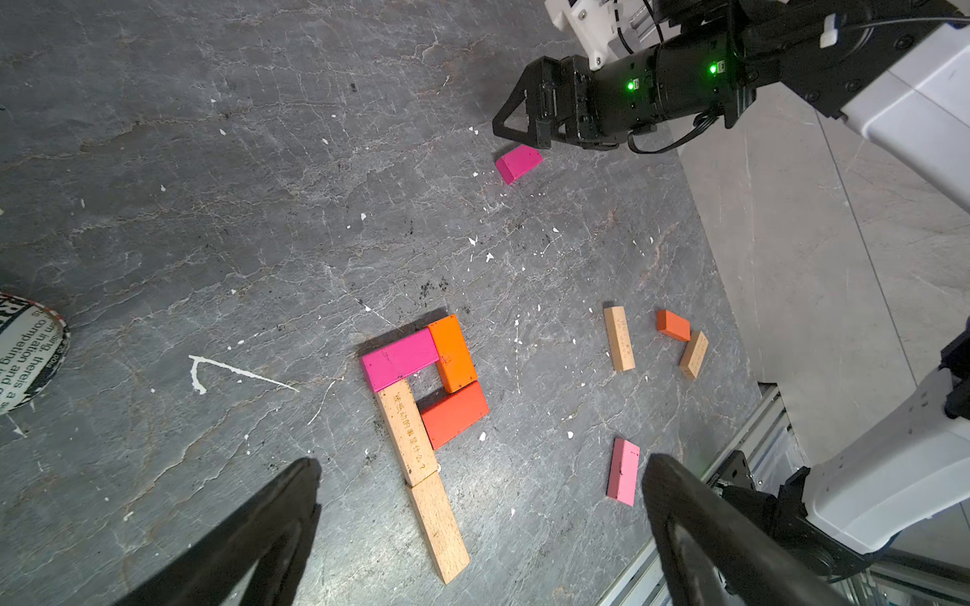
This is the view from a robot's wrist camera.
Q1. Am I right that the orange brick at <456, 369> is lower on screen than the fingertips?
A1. no

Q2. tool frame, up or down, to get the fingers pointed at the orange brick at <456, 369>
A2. down

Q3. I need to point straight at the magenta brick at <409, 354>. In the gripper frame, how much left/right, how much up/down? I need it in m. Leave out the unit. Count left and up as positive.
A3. 0.062, -0.085

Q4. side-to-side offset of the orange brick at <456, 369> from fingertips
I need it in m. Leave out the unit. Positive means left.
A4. 0.024

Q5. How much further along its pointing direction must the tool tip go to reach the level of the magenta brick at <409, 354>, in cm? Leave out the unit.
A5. 16.8

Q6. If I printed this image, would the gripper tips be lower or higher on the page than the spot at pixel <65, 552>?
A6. higher

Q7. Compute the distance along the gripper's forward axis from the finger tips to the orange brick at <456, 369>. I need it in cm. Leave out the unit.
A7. 17.8

